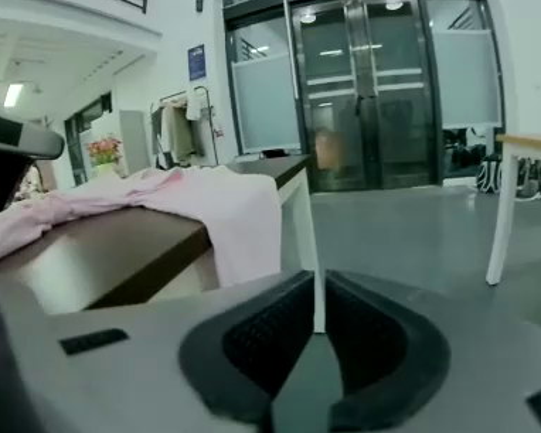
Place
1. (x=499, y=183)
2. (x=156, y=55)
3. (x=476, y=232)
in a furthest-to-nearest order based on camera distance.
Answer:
(x=156, y=55)
(x=499, y=183)
(x=476, y=232)

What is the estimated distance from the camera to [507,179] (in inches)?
20.98

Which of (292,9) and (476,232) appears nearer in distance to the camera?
(476,232)

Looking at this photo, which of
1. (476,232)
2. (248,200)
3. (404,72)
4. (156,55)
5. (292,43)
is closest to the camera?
(248,200)

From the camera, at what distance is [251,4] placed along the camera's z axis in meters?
1.955

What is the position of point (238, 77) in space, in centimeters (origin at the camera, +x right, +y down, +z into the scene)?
(-50.9, -185.0, 253.6)

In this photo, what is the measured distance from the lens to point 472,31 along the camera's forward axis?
113.5 centimetres

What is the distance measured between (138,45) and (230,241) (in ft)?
11.375

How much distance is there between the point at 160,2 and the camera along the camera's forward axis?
2.158 m

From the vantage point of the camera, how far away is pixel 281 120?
2544 millimetres

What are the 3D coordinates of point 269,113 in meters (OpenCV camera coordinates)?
(-0.046, -1.316, 2.569)

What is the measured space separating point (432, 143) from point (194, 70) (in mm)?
3151

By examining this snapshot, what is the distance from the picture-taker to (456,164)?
1.922 m

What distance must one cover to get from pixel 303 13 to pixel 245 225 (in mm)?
2904

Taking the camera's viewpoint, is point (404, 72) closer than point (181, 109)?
Yes

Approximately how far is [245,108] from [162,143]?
1164mm

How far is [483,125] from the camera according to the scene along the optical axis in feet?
5.122

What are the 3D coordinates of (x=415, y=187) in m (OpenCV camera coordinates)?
(1.732, -0.291, 2.173)

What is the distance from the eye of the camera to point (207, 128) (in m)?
2.618

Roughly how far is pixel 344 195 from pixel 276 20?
244.3 centimetres

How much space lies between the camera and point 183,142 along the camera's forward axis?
2394mm

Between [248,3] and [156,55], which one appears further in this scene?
[156,55]

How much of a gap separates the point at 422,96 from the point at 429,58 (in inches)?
18.14
